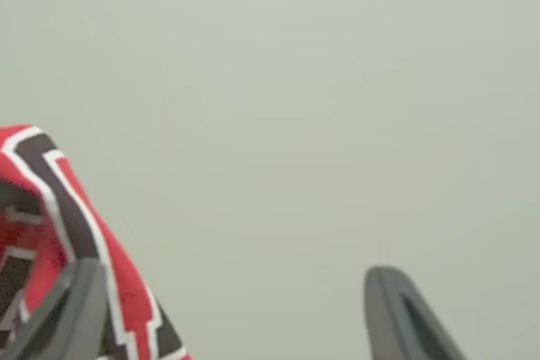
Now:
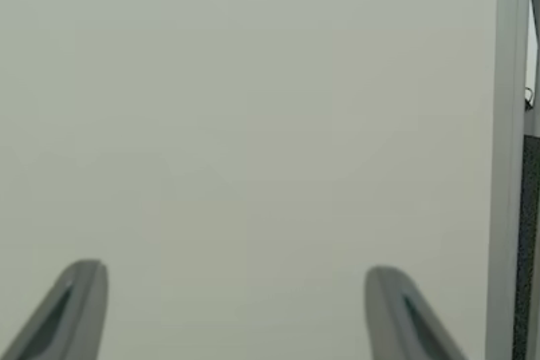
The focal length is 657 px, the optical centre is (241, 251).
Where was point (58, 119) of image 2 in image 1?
[334, 195]
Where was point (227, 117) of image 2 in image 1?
[511, 232]
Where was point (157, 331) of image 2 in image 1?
out of view
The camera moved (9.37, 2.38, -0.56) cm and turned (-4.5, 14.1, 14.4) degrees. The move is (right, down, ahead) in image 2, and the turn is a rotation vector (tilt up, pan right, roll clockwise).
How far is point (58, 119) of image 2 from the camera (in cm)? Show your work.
Match in image 1: (334, 195)
Lens distortion: small
With the camera's turn undone = (334, 195) rotated by (4.5, -14.1, -14.4) degrees = (150, 142)
Shift in x = 150 - 58 = 92 px
Pixels from centre = 150 - 241 = -91 px
Depth = (focal length * move right - pixels from centre * move ahead) / shift = (657 * 9.37 - (-91) * (-0.56)) / 92 = (6156.09 - 50.96) / 92 = 6105.13 / 92 = 66.4 cm
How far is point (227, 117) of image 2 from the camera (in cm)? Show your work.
Match in image 1: (511, 232)
Lens distortion: small
With the camera's turn undone = (511, 232) rotated by (4.5, -14.1, -14.4) degrees = (321, 140)
Shift in x = 321 - 227 = 94 px
Pixels from centre = 321 - 241 = 80 px
Depth = (focal length * move right - pixels from centre * move ahead) / shift = (657 * 9.37 - 80 * (-0.56)) / 94 = (6156.09 - (-44.8)) / 94 = 6200.89 / 94 = 66.0 cm
